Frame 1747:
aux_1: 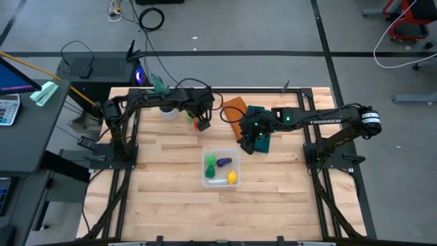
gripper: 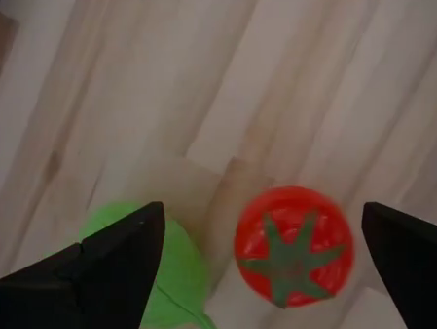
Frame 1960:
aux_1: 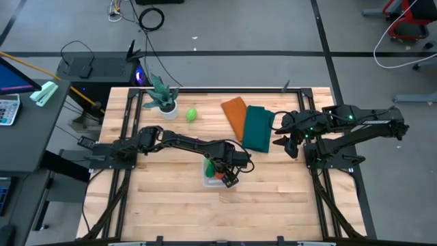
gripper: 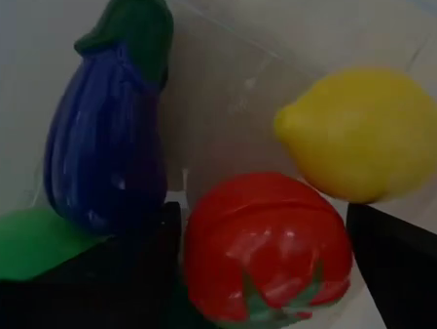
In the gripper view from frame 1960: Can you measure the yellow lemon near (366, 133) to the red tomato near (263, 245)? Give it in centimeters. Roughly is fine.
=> 4 cm
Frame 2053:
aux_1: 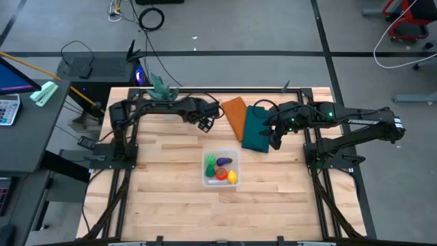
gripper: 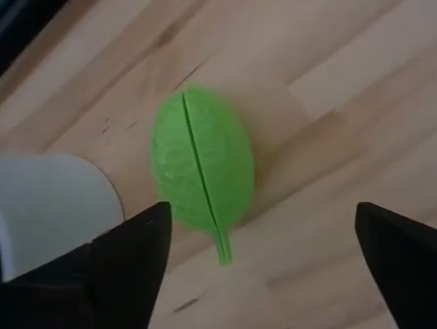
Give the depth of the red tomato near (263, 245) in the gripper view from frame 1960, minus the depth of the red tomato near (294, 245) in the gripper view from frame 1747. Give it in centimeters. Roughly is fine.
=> -5 cm
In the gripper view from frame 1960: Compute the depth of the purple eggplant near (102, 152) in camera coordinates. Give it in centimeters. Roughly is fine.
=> 9 cm
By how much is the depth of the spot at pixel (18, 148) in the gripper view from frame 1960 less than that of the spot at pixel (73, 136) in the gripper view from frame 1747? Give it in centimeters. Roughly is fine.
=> 6 cm
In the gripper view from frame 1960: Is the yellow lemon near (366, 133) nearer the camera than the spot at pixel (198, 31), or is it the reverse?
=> the yellow lemon near (366, 133)
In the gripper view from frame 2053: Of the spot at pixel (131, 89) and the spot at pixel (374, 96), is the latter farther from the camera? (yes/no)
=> no
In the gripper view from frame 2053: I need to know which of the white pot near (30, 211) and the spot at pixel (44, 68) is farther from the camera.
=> the spot at pixel (44, 68)
